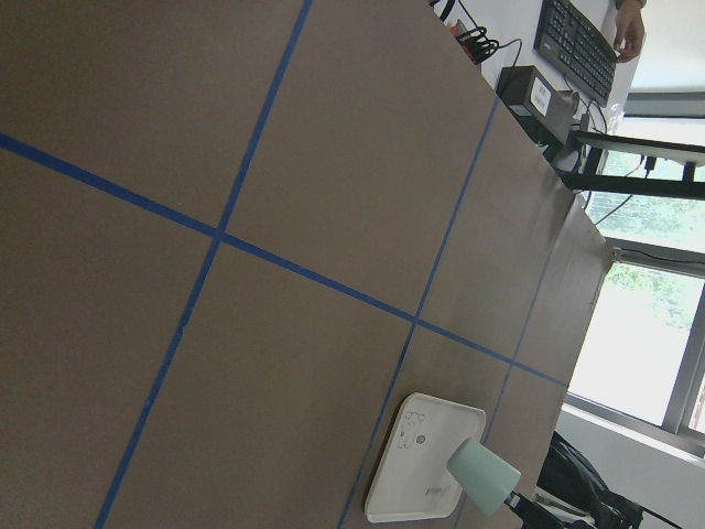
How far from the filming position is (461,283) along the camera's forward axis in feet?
2.932

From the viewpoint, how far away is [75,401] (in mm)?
468

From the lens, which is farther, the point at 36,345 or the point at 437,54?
the point at 437,54

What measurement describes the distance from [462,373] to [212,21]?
0.731 metres

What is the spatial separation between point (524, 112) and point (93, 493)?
0.961m

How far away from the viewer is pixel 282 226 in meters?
0.593

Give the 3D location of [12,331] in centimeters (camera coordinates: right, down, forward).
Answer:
(-28.0, 5.3, 42.0)

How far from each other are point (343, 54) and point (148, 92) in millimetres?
243

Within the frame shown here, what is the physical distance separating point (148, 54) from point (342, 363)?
45.1 cm

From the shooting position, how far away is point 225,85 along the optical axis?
0.506 metres

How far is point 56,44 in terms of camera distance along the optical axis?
0.399 m

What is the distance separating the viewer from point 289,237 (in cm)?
60.3

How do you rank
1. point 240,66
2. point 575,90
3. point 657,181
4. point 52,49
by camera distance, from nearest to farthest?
point 52,49, point 240,66, point 657,181, point 575,90

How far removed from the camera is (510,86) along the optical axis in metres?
1.017

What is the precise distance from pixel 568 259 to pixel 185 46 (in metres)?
1.013

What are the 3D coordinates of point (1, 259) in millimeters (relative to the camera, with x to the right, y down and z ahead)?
(-278, -6, 404)

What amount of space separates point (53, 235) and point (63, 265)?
0.089 feet

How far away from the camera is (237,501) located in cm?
63.4

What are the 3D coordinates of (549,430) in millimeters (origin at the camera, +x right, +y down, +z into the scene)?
(522, 435, 1359)

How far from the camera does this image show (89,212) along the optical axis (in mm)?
443

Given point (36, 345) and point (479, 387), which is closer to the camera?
point (36, 345)

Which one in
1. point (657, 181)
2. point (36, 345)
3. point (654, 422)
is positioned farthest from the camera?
point (654, 422)
